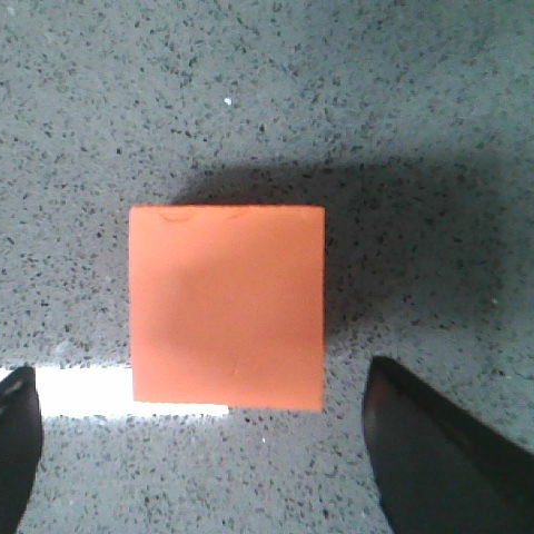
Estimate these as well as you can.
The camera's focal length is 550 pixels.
Q1. Range to the orange cube?
A1. around 0.166 metres

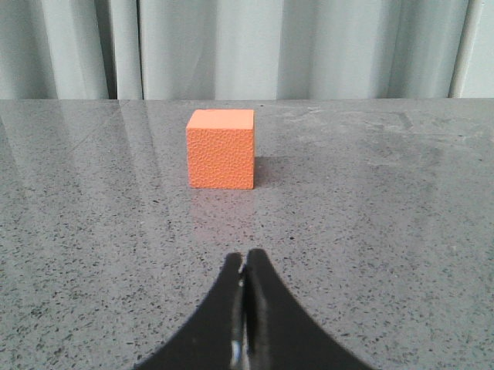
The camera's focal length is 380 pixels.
Q2. Range to the orange cube?
A2. around 0.331 metres

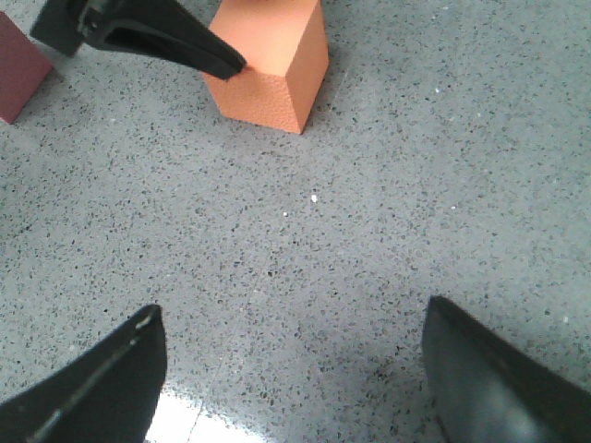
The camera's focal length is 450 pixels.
Q3. Range to the pink cube at (25, 66)?
A3. around 0.346 metres

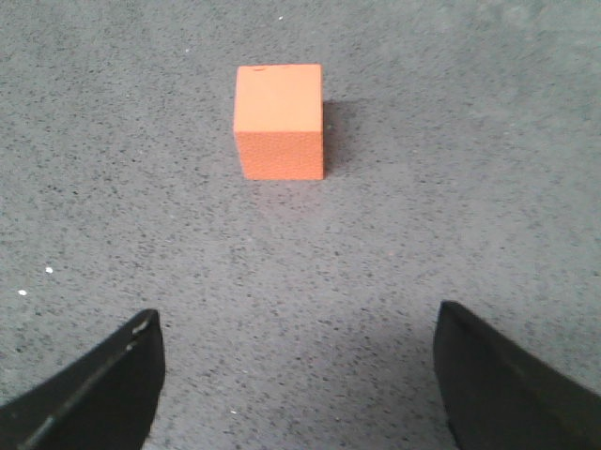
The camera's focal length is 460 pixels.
Q4. Range to the orange cube?
A4. around 0.306 metres

